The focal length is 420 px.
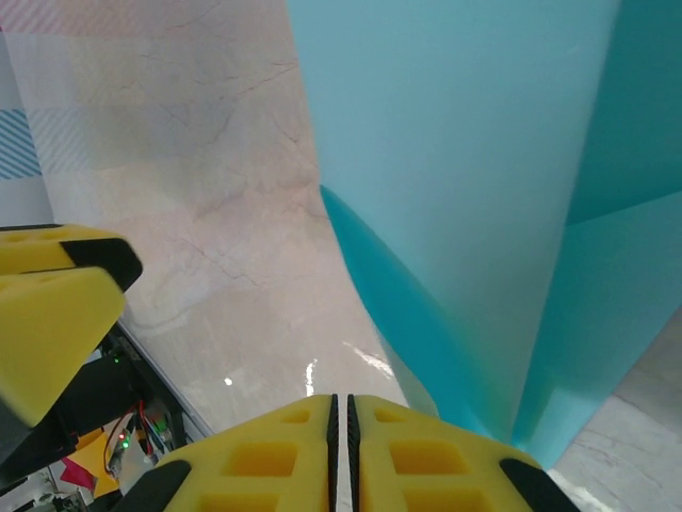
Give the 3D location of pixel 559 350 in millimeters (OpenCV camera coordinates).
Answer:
(52, 22, 97)

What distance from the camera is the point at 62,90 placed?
1.139ft

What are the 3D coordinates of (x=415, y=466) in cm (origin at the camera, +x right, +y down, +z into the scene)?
(1.3, 3.5, 7.0)

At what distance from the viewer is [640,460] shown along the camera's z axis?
0.091 m

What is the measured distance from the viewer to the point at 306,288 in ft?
0.547

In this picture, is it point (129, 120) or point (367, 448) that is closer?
point (367, 448)

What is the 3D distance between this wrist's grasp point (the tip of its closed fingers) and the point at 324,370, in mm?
83

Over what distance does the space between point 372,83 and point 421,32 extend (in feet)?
0.064

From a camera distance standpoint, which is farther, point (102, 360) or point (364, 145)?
point (102, 360)

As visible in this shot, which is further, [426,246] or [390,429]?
[426,246]

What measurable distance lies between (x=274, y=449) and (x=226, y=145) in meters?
0.142

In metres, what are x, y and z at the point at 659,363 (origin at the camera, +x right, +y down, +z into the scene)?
(0.065, 0.021, 0.083)

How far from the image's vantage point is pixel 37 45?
0.365 m

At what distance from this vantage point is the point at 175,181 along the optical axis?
23.1 cm

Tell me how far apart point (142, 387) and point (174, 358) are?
0.100m

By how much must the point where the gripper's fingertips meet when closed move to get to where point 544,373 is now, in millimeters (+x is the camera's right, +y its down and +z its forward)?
(49, -7, 8)

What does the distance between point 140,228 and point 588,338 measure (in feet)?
0.942

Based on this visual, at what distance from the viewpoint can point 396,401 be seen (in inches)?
5.73

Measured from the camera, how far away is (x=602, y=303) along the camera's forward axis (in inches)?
3.43

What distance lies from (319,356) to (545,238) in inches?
4.24

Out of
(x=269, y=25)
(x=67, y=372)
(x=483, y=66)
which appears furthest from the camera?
(x=269, y=25)

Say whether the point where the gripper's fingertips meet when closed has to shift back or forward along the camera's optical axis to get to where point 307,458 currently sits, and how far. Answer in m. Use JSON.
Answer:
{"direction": "back", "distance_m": 0.029}

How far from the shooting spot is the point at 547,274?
0.095m

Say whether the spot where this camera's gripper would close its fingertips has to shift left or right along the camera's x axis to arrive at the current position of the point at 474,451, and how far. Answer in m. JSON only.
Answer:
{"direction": "right", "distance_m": 0.020}

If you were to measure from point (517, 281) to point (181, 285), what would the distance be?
0.222 m

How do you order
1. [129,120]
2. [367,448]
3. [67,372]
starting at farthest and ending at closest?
[129,120] → [67,372] → [367,448]

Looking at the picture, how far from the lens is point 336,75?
12.4cm
